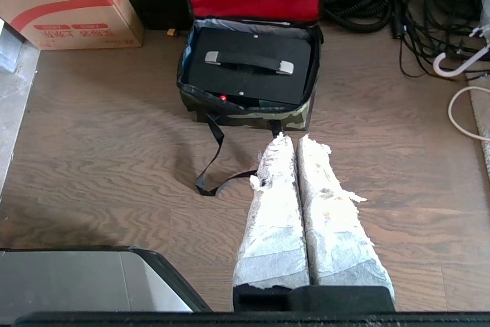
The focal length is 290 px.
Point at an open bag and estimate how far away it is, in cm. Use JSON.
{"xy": [291, 117], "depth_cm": 62.6}
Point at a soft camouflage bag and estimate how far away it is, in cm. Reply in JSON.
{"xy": [250, 116], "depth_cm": 61.2}
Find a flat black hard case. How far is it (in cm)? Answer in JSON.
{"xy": [249, 65], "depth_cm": 63.1}
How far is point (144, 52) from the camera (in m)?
0.837
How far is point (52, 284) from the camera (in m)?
0.424
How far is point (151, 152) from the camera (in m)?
0.748
